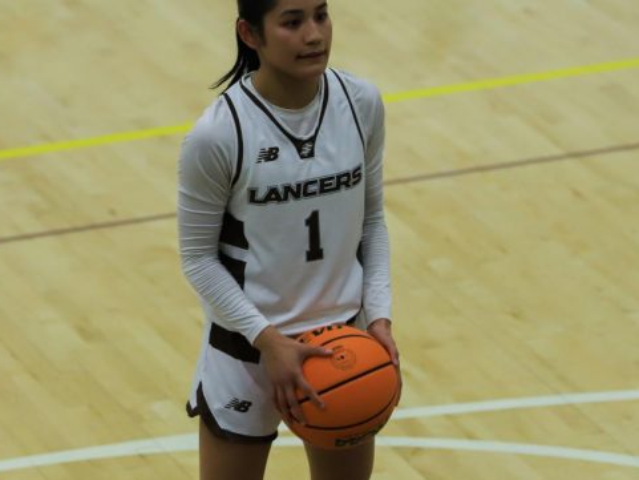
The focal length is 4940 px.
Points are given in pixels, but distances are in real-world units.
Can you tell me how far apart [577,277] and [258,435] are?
5616mm

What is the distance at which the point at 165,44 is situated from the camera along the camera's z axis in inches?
796

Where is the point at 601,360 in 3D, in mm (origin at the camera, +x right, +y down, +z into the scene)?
(872, 375, 15296)

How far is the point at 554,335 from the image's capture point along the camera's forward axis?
15626 millimetres

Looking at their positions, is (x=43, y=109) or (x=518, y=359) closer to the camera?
(x=518, y=359)

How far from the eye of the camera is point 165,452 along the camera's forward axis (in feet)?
47.2

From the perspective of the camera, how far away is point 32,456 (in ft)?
47.0

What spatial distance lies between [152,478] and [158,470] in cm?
9

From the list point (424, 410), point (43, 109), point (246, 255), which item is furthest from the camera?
point (43, 109)

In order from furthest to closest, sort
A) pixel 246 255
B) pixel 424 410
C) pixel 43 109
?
pixel 43 109 → pixel 424 410 → pixel 246 255

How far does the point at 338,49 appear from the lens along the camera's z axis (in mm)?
20015

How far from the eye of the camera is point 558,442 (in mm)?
14392

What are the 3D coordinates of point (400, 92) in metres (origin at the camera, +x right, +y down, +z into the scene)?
(0.32, -0.58, 19.28)

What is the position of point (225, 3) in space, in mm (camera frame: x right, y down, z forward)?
(-402, -1009, 21083)

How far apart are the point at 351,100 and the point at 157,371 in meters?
4.59

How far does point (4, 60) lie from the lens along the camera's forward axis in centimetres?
1997

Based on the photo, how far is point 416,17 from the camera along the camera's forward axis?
2071cm

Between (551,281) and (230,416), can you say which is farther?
(551,281)

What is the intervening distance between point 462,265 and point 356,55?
11.5 ft

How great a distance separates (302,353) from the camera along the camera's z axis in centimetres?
1053

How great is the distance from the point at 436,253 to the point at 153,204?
1296mm

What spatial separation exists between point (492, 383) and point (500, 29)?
18.2 feet

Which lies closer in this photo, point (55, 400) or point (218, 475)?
point (218, 475)
